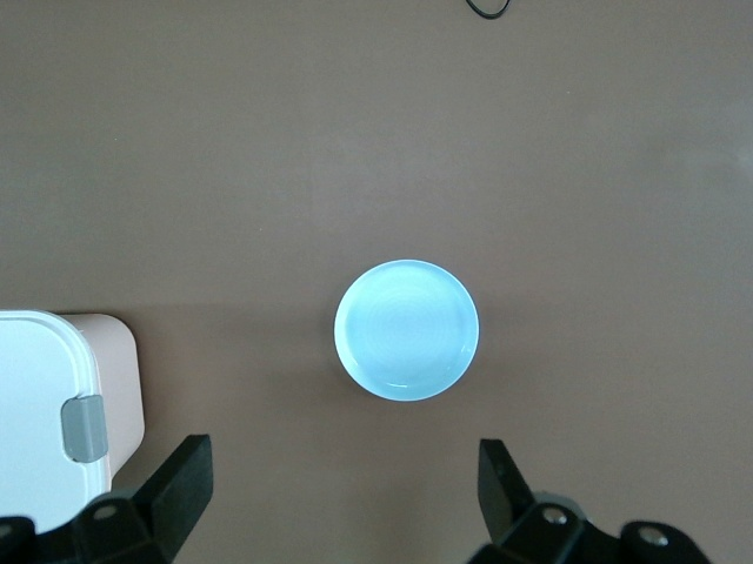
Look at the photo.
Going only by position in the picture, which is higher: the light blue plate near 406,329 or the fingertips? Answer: the light blue plate near 406,329
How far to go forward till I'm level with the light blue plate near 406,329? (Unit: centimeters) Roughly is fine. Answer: 43 cm
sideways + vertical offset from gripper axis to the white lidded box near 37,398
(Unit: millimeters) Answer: left: 317 mm, down: 83 mm
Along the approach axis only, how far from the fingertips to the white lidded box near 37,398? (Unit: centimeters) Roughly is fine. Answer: 27 cm
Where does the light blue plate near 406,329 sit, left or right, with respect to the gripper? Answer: right
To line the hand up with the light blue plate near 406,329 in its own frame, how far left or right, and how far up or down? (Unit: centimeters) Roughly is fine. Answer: right: 5 cm, down: 5 cm
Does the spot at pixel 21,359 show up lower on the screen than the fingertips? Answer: no
